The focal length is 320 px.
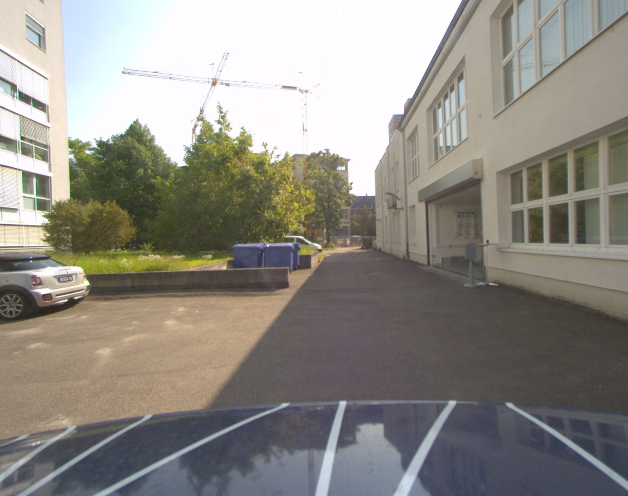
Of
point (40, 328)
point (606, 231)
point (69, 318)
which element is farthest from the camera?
point (69, 318)

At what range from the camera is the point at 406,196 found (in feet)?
65.3

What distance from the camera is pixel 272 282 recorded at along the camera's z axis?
30.4 ft

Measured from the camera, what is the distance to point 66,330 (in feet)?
22.5

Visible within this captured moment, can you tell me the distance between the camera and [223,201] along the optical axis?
58.8 ft

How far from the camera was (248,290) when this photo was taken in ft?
30.6

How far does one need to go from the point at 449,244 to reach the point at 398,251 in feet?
24.8

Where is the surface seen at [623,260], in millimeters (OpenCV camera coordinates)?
(5044, 202, 4807)

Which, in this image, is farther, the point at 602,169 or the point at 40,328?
the point at 40,328

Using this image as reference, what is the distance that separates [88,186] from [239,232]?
19.8m

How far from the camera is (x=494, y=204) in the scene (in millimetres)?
8455

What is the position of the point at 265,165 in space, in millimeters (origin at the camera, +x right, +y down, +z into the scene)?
(-2521, -4519, 17824)

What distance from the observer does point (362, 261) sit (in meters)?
22.1

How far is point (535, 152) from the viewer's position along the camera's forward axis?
257 inches

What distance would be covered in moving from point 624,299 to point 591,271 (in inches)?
28.5

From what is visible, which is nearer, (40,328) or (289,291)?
(40,328)

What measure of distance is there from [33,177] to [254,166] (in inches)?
532

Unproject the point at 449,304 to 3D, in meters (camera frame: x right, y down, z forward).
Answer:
(3.08, 1.28, 7.07)

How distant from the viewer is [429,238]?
612 inches

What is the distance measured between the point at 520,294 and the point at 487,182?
329 cm

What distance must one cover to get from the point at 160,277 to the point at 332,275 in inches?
277

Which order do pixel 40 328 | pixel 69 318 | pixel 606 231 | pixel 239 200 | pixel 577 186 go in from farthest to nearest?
pixel 239 200 > pixel 69 318 > pixel 40 328 > pixel 577 186 > pixel 606 231

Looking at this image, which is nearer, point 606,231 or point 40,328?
point 606,231
